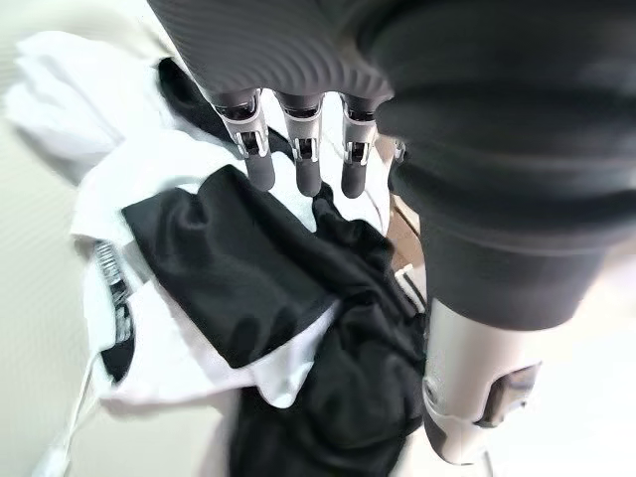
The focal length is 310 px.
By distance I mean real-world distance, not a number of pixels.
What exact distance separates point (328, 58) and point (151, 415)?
0.691ft

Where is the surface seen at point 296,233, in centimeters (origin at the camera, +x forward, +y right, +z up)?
(25.2, -2.7, 1.9)

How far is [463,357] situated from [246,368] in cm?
19.1

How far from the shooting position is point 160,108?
9.90 inches

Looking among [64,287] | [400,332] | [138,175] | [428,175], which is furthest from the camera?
[400,332]

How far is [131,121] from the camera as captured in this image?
0.23 metres

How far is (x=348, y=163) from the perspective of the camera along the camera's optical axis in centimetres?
15.9

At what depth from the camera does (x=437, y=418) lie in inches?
3.36

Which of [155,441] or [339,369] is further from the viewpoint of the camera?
[339,369]

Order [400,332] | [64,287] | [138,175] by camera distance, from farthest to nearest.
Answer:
[400,332]
[138,175]
[64,287]

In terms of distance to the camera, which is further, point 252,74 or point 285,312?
point 285,312

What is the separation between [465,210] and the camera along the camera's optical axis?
2.07 inches

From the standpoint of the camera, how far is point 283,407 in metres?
0.24

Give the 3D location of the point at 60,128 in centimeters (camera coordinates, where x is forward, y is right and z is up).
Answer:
(20.3, -18.0, 8.5)

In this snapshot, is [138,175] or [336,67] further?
[138,175]

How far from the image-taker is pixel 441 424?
3.35 inches

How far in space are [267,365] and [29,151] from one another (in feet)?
0.69

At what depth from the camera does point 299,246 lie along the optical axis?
25.1cm

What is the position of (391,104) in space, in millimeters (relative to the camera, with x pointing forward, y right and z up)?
(58, 11, 28)

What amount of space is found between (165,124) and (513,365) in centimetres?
28.4

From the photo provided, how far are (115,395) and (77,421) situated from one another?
0.066 feet

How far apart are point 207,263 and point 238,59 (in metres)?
0.17

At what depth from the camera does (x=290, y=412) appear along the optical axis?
241mm
